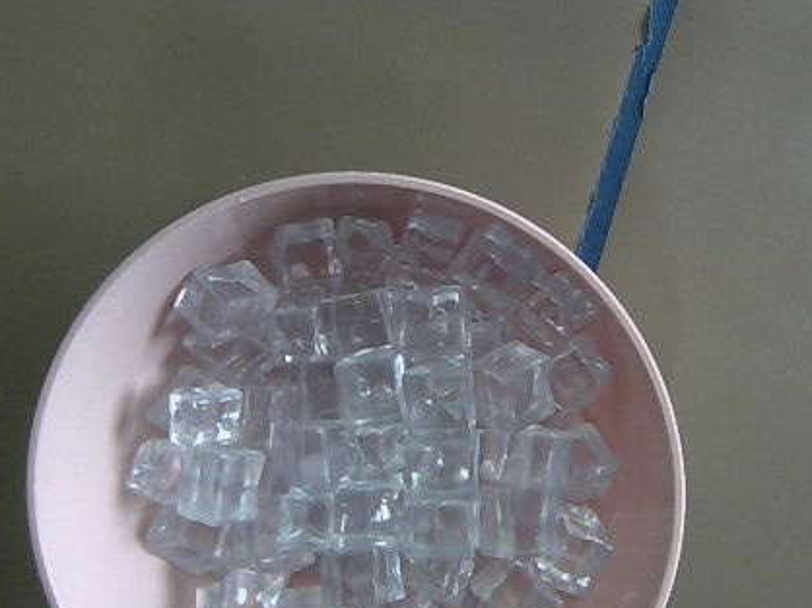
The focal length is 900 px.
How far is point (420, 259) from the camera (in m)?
0.319
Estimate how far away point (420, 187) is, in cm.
27.1
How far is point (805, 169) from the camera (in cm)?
36.7
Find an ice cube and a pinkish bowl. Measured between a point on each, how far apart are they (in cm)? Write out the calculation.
Ice cube: at (237, 605), depth ~ 32.3 cm
Pinkish bowl: at (121, 605), depth ~ 30.2 cm
Difference across the image ~ 3.3 cm
Depth difference = 32.3 - 30.2 = 2.1 cm
Straight-line distance = sqrt(difference across the image**2 + depth difference**2) = sqrt(3.3**2 + 2.1**2) = 3.9 cm
